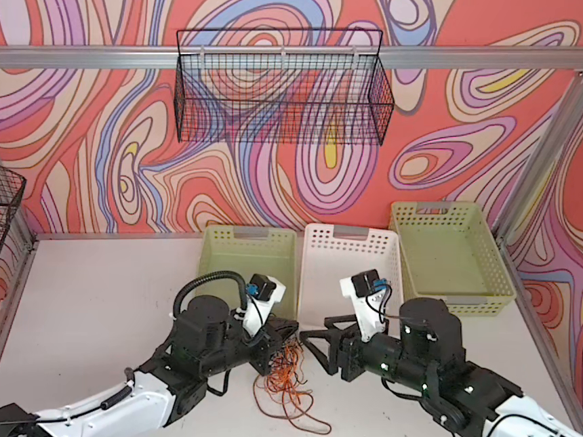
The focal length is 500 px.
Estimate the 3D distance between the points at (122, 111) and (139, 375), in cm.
63.7
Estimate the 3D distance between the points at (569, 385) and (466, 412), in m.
0.633
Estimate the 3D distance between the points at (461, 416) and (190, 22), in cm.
79.6
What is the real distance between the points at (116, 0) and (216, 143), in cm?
33.8
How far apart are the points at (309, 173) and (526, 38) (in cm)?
48.6
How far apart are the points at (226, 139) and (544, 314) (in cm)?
81.5
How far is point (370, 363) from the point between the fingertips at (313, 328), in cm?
12.0
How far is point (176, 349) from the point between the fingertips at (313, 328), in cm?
22.2
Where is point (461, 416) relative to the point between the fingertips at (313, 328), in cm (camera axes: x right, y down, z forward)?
14.0, 8.2, -20.2
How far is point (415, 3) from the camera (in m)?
0.890
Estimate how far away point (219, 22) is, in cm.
91.0
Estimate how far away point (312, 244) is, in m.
1.190
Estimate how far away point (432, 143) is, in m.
1.106
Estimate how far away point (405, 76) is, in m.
0.997
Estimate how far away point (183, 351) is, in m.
0.667
